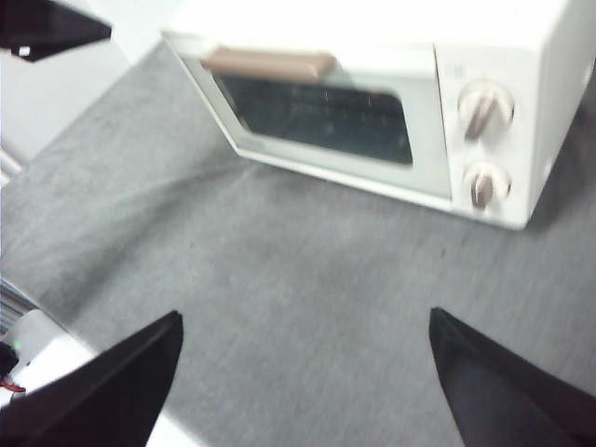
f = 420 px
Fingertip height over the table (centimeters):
25
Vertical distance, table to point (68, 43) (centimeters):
25
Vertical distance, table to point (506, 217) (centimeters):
4
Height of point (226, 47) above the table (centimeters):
19
